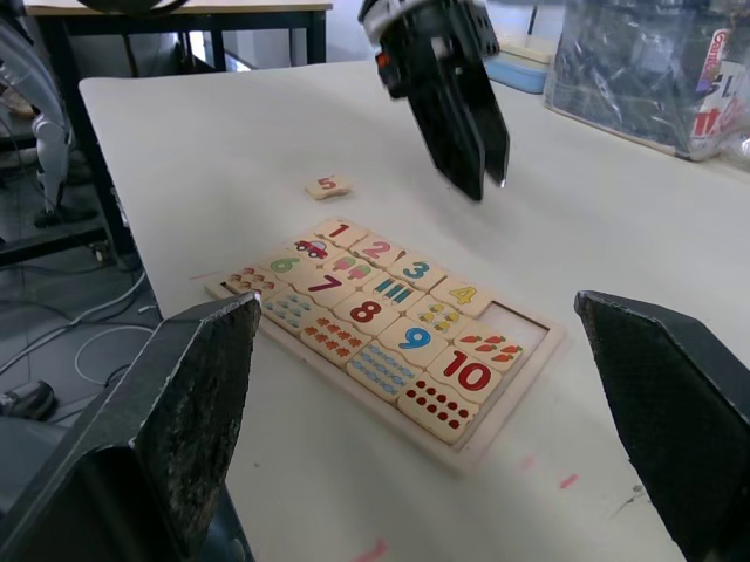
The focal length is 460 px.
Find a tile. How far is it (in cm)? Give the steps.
Position in the image: (430, 403)
Edge pixels: (409, 388), (465, 427)
Size in the image = sqrt((465 - 409)^2 + (427 - 388)^2) = 68 px
Physical size: about 3.5 cm
Distance = focal length * physical size / size in the image = 460 * 3.5 / 68 = 23.7 cm
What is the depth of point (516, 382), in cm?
25.6
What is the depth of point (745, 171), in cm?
51.1
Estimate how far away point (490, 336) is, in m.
0.28
